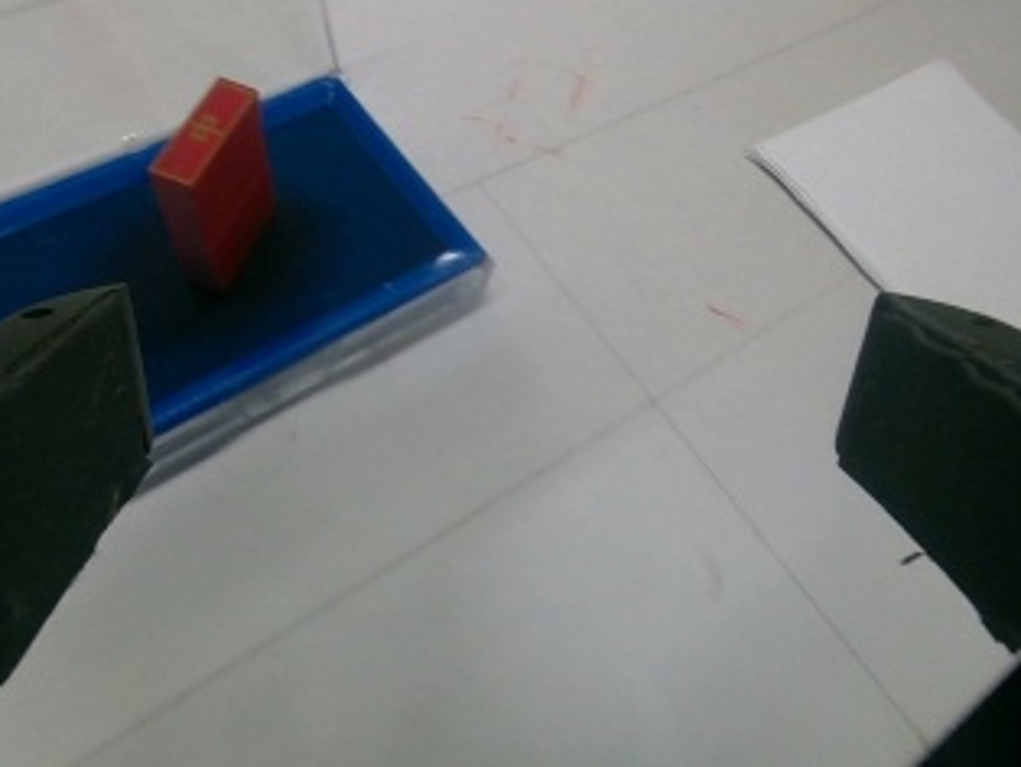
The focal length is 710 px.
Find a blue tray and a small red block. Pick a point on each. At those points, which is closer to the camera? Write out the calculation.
Blue tray: at (365, 245), depth ≈ 20.0 cm
Small red block: at (209, 173), depth ≈ 16.1 cm
Compare the depths: 16.1 < 20.0
Answer: small red block
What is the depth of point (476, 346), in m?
0.21
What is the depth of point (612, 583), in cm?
18.0
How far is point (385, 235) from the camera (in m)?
0.20
